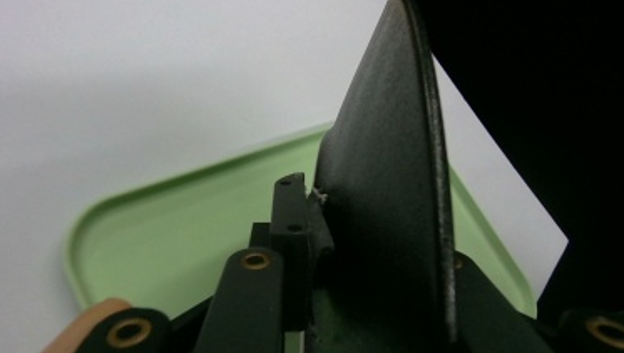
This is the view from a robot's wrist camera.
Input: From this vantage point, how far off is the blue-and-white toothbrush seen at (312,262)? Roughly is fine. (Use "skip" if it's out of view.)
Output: skip
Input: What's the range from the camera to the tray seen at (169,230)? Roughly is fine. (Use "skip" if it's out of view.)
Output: Seen from the camera, the tray seen at (169,230) lies at a depth of 23 cm.
